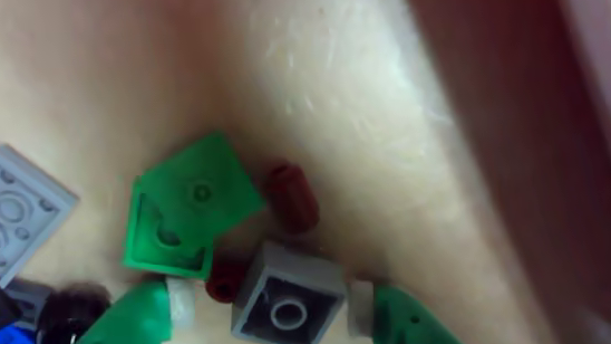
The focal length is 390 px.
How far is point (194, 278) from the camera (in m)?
0.123
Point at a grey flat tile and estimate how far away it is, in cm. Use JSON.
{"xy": [9, 211], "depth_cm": 11.1}
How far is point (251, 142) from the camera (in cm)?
10.8
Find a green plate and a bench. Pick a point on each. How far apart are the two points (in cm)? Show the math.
Green plate: pixel (192, 211), depth ≈ 10.9 cm
Bench: pixel (396, 125), depth ≈ 10.6 cm
Difference across the image ≈ 6.1 cm
Depth difference = 10.9 - 10.6 = 0.3 cm
Distance = √(difference across the image² + depth difference²) = √(6.1² + 0.3²) = 6.1 cm
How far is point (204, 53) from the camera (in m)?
0.099
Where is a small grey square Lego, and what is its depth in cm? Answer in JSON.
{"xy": [289, 312], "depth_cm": 11.3}
